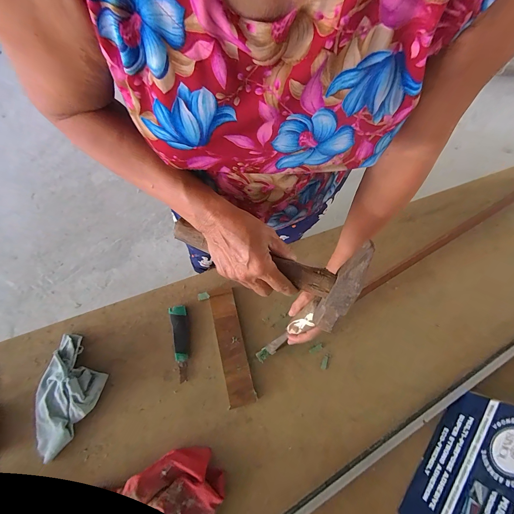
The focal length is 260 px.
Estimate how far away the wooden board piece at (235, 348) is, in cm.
61.4
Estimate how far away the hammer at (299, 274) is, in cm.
34.1
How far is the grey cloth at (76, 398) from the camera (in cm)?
55.8
